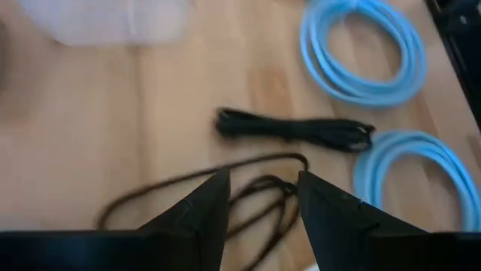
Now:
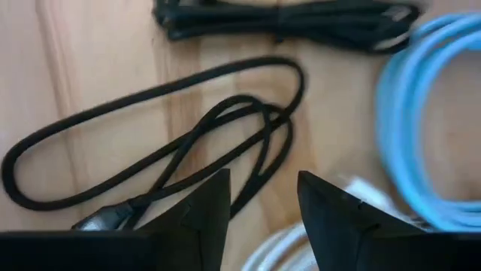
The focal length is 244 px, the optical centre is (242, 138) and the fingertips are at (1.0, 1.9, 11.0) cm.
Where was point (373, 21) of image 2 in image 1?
[345, 132]
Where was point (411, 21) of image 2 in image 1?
[369, 132]
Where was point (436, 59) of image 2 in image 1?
[388, 155]
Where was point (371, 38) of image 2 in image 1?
[345, 142]
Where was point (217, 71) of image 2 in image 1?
[250, 160]
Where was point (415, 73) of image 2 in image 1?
[376, 163]
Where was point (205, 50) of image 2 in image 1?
[242, 146]
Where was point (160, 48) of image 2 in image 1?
[213, 145]
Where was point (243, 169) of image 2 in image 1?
[264, 230]
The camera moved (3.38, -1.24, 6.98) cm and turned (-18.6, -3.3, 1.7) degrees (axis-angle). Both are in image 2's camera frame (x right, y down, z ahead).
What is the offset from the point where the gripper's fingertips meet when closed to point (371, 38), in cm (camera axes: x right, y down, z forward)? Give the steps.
Same point in image 1: (345, 142)
Lens distortion: small
Corrected for the turn = (345, 142) rotated by (18.6, 3.3, -1.7) degrees = (367, 56)
Parallax in y = 56 - 38 = 18 px
Pixels from centre = 56 - 138 = -82 px
Depth = (focal length × move down - pixels from centre × move ahead) / parallax = (244 × (-1.24) - (-82) × 6.98) / 18 = (-302.56 - (-572.36)) / 18 = 269.8 / 18 = 15.0 cm
Right of the camera ≈ 8.1 cm
Down from the camera ≈ -6.2 cm
Offset = (right, down, depth) - fingertips = (8.1, -6.2, 15.0) - (1.0, 1.9, 11.0) = (7.1, -8.1, 4.0) cm
Is that point where the fingertips would close? no
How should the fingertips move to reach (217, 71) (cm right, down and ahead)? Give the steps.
Same point in image 1: (250, 160)
Lens distortion: small
Corrected for the turn = (250, 160) rotated by (18.6, 3.3, -1.7) degrees = (264, 79)
Parallax in x = 264 - 217 = 47 px
Pixels from centre = 264 - 242 = 22 px
Depth = (focal length × move right - pixels from centre × move ahead) / parallax = (244 × 3.38 - 22 × 6.98) / 47 = (824.72 - 153.56) / 47 = 671.16 / 47 = 14.3 cm
Right of the camera = (x - centre x) × depth / focal length = (217 - 242) × 14.3 / 244 = -1.5 cm
Down from the camera = (y - centre y) × depth / focal length = (71 - 138) × 14.3 / 244 = -3.9 cm
Offset = (right, down, depth) - fingertips = (-1.5, -3.9, 14.3) - (1.0, 1.9, 11.0) = (-2.5, -5.8, 3.3) cm
Is that point where the fingertips would close? no
